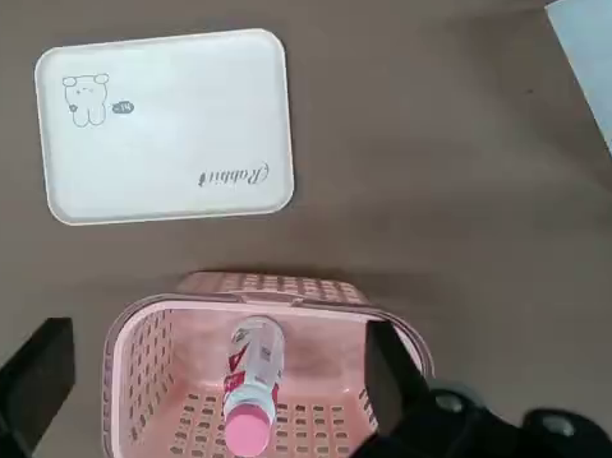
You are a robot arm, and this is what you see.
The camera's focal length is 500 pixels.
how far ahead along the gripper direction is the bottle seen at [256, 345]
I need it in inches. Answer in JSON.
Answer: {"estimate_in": 13.8}
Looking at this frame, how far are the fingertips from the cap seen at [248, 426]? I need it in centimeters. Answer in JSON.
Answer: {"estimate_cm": 31.4}
